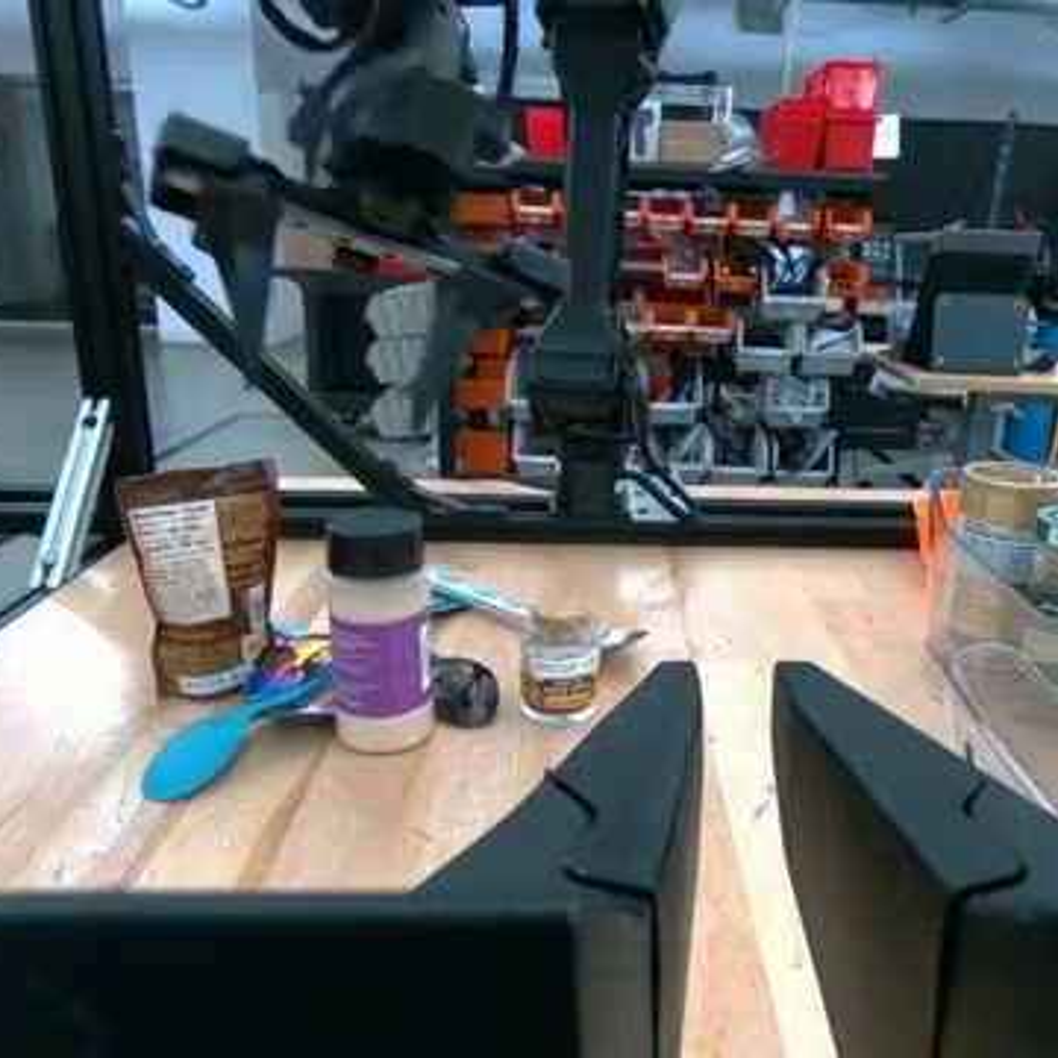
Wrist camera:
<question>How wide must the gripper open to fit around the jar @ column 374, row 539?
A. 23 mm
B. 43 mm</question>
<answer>B.</answer>
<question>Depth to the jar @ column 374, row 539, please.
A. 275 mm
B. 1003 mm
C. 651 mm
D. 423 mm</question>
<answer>D.</answer>
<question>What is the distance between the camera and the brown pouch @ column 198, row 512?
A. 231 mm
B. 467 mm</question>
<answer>B.</answer>
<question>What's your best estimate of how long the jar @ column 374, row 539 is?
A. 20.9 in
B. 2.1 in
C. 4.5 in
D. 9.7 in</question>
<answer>C.</answer>
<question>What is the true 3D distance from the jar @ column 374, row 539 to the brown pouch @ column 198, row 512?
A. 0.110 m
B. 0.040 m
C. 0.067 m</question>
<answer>A.</answer>
